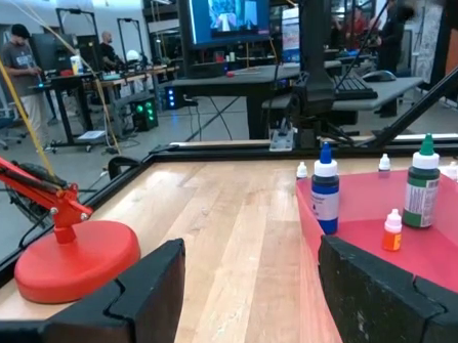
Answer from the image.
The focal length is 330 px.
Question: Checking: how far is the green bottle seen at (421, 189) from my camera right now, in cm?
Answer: About 39.6 centimetres from the camera.

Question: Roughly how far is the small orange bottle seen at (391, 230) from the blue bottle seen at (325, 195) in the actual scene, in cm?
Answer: Looks like 8.4 centimetres.

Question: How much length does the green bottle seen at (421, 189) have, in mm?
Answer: Looks like 118 millimetres.

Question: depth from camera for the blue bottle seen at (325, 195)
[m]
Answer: It's about 0.412 metres away.

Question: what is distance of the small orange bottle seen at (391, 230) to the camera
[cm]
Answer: Depth: 37.8 centimetres.

